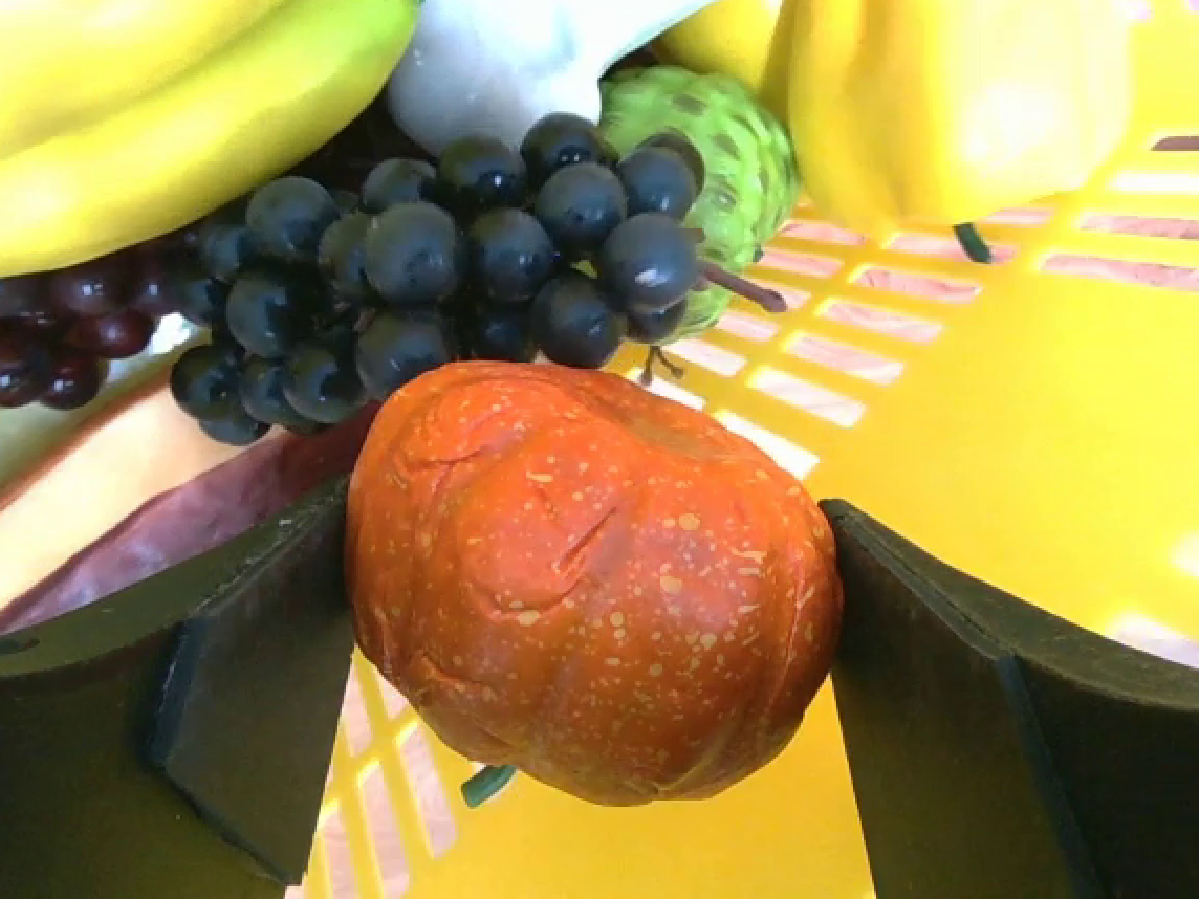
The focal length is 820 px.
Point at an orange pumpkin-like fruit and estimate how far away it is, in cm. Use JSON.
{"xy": [596, 585], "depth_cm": 9.7}
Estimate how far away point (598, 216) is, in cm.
15.7
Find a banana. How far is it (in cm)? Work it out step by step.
Pixel: (112, 185)
Edges: (149, 94), (211, 208)
Span in pixels = sqrt((211 - 149)^2 + (208 - 94)^2) = 130 px
True span ≈ 2.6 cm
Distance from the camera = focal length * true span / span in pixels = 820 * 2.6 / 130 = 16.4 cm
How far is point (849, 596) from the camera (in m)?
0.126
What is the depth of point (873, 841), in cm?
11.7
